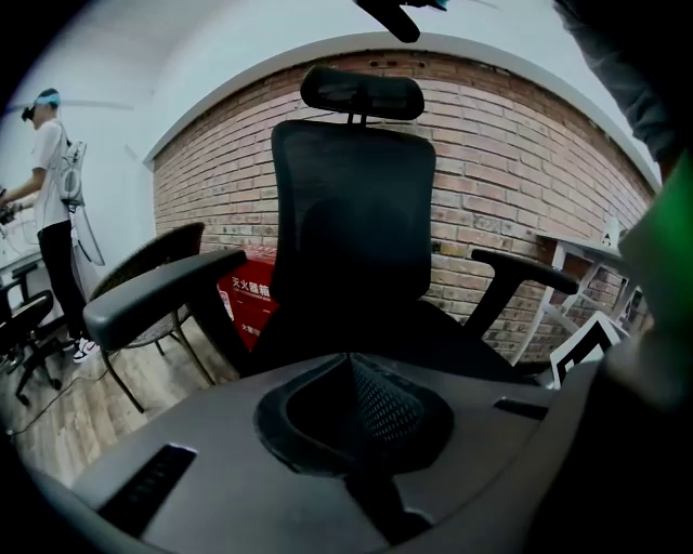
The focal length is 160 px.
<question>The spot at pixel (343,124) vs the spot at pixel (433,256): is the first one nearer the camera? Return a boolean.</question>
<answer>true</answer>
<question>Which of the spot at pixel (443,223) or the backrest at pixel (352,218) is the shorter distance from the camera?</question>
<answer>the backrest at pixel (352,218)</answer>
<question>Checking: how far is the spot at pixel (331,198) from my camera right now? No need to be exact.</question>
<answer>436 mm</answer>
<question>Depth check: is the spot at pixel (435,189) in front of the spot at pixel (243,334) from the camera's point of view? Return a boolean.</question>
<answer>true</answer>
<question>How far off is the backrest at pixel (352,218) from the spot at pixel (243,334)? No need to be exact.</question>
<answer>831 mm</answer>
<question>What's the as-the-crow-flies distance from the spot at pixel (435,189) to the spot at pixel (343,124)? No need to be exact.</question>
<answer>407 mm</answer>
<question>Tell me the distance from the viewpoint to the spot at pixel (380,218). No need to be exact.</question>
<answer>464 mm</answer>
